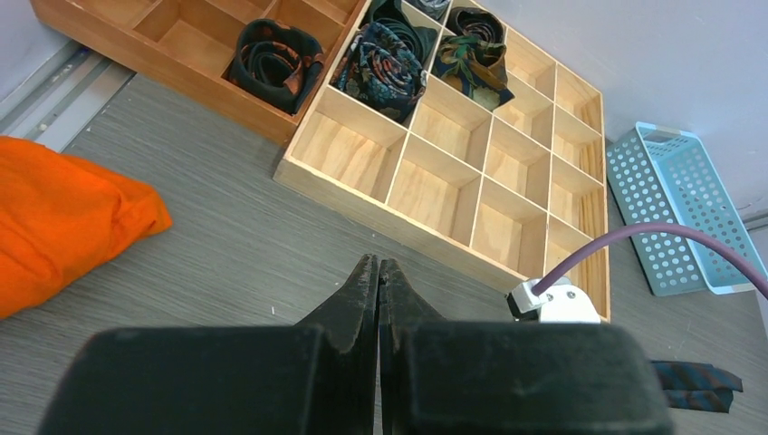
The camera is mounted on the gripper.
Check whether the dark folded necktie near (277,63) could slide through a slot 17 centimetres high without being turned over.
yes

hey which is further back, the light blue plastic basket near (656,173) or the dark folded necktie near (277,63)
the light blue plastic basket

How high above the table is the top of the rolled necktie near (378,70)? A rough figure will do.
7 centimetres

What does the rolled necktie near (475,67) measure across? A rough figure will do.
10 centimetres

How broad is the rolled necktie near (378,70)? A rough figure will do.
10 centimetres

